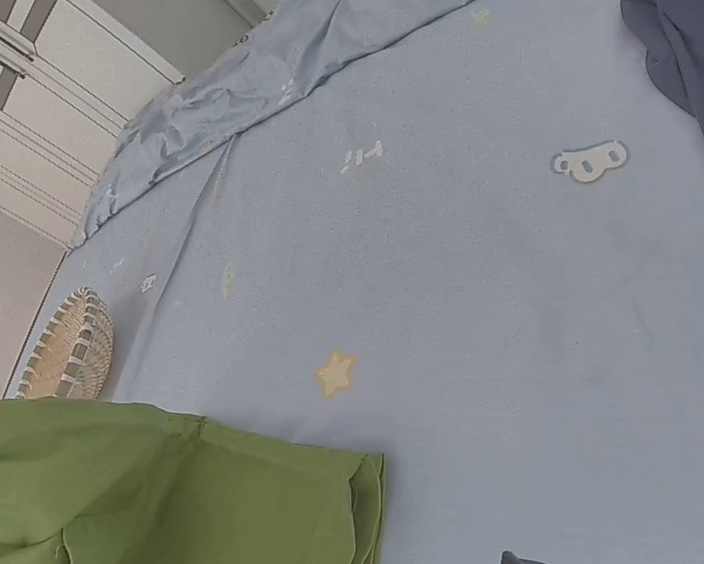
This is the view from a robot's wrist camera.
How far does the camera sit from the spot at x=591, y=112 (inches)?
Maybe 12.1 inches.

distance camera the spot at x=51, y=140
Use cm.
The depth is 152.3 centimetres.

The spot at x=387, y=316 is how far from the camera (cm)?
Estimated at 32.0 centimetres.

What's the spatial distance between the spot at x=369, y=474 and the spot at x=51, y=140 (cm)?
Just about 193.0 centimetres.

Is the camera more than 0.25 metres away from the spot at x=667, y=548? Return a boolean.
False

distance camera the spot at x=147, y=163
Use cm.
The spot at x=147, y=163 sits about 89.2 centimetres away.

